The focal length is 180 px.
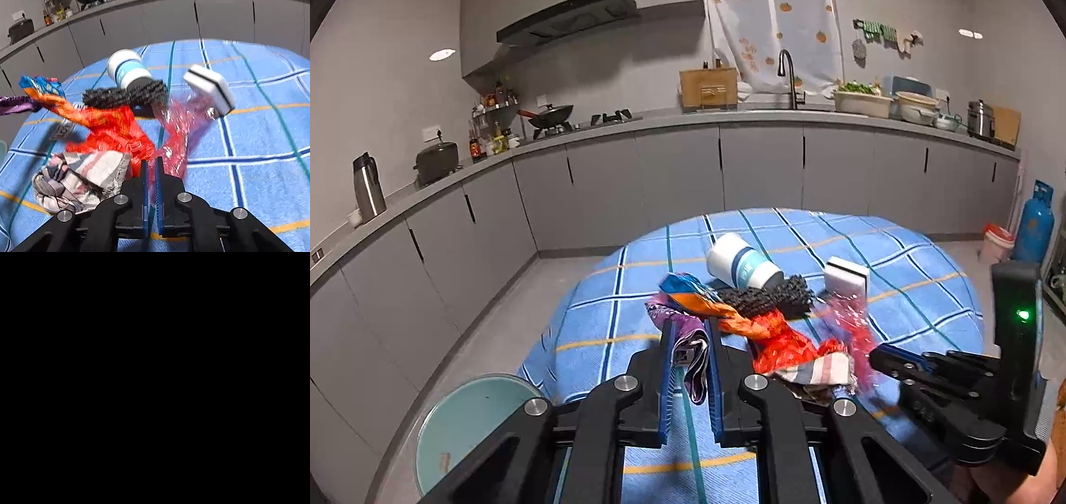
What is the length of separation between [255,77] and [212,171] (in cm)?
20.2

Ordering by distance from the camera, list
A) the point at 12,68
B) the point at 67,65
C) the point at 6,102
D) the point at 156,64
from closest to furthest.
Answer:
the point at 6,102
the point at 156,64
the point at 12,68
the point at 67,65

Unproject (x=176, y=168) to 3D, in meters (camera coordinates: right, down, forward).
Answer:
(0.018, 0.035, 0.145)

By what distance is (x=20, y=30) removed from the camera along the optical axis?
1.154 m

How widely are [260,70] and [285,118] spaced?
13.3 cm

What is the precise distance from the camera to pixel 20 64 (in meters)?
1.088

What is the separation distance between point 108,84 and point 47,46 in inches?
56.51

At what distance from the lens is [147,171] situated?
109 mm

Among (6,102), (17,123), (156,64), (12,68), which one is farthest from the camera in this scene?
(17,123)

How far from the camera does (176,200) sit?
79mm

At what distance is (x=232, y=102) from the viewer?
0.217 meters

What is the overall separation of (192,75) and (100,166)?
157mm

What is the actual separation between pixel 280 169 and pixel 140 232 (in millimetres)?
150

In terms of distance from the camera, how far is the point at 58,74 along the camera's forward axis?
1.491 meters

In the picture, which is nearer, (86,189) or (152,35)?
(86,189)

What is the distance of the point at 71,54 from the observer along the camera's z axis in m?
1.598

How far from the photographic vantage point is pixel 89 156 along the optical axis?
14.7cm

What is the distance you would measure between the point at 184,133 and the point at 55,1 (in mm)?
2483

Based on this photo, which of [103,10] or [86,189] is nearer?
[86,189]

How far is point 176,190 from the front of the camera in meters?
0.090

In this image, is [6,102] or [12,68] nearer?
[6,102]

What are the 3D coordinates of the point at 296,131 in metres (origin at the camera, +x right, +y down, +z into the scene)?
(0.168, 0.009, 0.166)

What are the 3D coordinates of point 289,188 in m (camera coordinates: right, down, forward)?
(0.122, 0.058, 0.124)
